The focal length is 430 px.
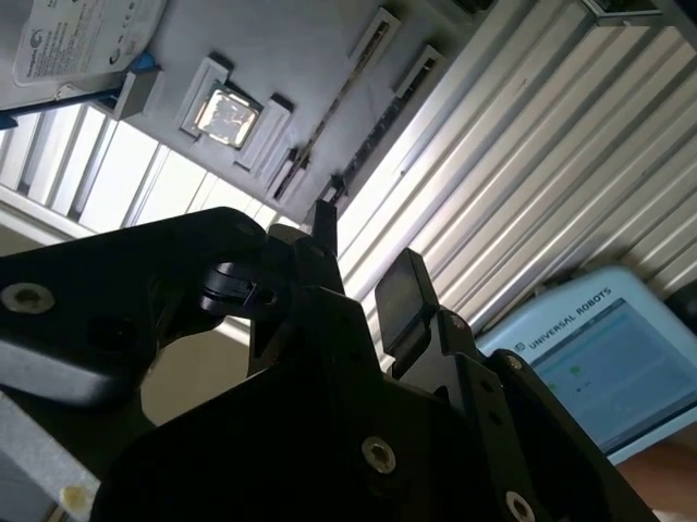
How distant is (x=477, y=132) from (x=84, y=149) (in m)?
0.29

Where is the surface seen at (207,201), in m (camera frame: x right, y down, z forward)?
(-0.112, -0.047, 0.342)

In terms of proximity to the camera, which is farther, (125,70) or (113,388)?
(125,70)

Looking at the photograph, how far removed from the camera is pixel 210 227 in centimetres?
10.0

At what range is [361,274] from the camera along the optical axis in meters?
0.38

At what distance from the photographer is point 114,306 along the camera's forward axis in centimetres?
7.1

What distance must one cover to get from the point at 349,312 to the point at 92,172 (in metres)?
0.32

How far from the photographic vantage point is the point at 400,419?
72mm

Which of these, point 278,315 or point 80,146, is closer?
point 278,315

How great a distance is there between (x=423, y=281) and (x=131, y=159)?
0.920ft

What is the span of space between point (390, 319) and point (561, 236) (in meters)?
0.28

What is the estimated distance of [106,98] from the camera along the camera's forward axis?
0.868ft

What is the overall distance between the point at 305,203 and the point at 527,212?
0.586 feet

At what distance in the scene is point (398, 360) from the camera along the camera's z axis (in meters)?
0.12

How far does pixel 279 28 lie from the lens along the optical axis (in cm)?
27.5

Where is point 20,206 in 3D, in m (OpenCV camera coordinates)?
(-0.264, -0.044, 0.343)

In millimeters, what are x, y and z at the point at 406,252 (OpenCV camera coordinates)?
(20, -3, 149)

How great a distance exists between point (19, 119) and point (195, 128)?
13.5 cm

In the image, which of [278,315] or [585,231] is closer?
[278,315]

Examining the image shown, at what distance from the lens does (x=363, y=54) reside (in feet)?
0.91

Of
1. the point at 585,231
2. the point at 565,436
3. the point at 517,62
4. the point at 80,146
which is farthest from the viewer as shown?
the point at 585,231

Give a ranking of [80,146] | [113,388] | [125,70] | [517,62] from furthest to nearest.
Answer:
[80,146], [517,62], [125,70], [113,388]

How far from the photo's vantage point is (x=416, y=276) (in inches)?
5.30
